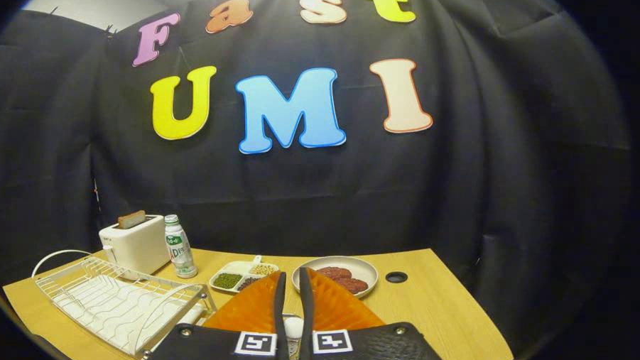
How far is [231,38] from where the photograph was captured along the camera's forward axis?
0.683 metres

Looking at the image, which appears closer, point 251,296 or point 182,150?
point 251,296

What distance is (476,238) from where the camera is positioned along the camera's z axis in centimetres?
67.8

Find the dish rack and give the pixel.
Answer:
[119,300]

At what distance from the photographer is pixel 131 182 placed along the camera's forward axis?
732mm

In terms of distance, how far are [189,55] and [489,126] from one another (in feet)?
3.793

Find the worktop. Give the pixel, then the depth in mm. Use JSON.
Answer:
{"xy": [445, 326], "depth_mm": 283}

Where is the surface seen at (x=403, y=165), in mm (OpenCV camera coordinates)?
(265, -53, 706)

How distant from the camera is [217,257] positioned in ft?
2.105

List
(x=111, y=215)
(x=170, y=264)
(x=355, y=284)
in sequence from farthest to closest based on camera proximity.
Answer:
(x=111, y=215) > (x=170, y=264) > (x=355, y=284)

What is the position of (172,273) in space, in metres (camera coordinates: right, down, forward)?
(-0.400, 0.302, 0.498)

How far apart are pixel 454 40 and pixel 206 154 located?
3.475ft

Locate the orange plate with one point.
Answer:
[340,307]

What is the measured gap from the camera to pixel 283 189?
73.2 cm

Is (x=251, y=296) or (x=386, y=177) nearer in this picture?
(x=251, y=296)

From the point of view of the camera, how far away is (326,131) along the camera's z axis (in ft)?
2.332

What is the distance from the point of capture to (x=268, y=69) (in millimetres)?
695

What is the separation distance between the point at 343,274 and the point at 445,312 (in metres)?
0.266

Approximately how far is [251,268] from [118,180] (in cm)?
75.6

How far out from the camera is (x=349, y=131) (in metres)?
0.708
